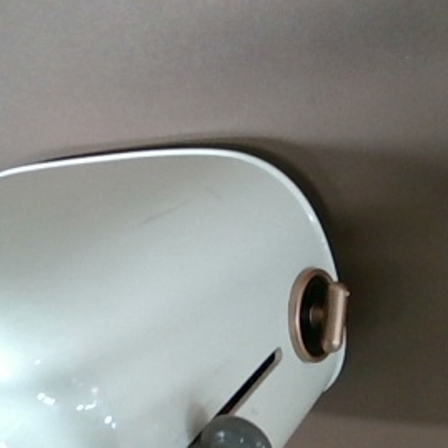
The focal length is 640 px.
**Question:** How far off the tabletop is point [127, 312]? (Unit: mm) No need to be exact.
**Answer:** about 121mm

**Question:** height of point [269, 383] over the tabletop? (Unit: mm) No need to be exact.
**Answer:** about 82mm

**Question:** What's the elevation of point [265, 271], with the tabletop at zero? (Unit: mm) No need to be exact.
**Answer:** about 61mm

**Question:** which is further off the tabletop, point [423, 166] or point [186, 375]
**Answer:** point [186, 375]

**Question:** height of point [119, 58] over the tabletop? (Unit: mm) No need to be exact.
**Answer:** about 0mm

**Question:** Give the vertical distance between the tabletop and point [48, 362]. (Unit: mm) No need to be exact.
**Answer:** about 149mm

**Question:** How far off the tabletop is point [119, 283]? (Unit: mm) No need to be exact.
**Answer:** about 115mm

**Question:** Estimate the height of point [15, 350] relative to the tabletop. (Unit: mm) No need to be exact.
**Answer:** about 151mm

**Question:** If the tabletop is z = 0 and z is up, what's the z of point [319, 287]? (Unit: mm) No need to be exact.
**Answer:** about 35mm

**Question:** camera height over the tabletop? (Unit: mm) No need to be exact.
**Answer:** about 247mm

